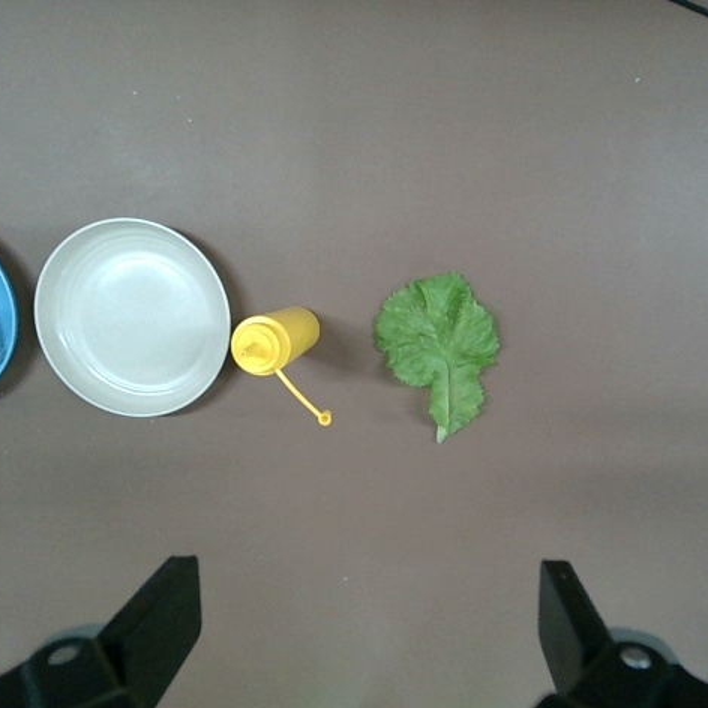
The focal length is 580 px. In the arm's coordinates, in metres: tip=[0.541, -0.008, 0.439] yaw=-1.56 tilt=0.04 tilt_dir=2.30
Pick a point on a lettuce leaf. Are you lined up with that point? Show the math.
Lettuce leaf: pixel (438, 341)
Spot straight below the gripper: (412, 361)
Offset right in the image ≈ 0.026 m
Offset up in the image ≈ 0.020 m
Image right, in the arm's axes = (cos(yaw), sin(yaw)) = (cos(-1.56), sin(-1.56)) = (0.011, -1.000)
Image up, in the arm's axes = (-sin(yaw), cos(yaw)) = (1.000, 0.011)
Move = offset right × image right + offset up × image up = 0.026 × (0.011, -1.000) + 0.020 × (1.000, 0.011) = (0.020, -0.026) m
New position = tip + move = (0.541, -0.008) + (0.020, -0.026) = (0.561, -0.034) m
Distance to move = √(0.020² + (-0.026)²) = 0.033 m
Lined up (within 0.02 m)? 0.033 ≥ 0.02, so no
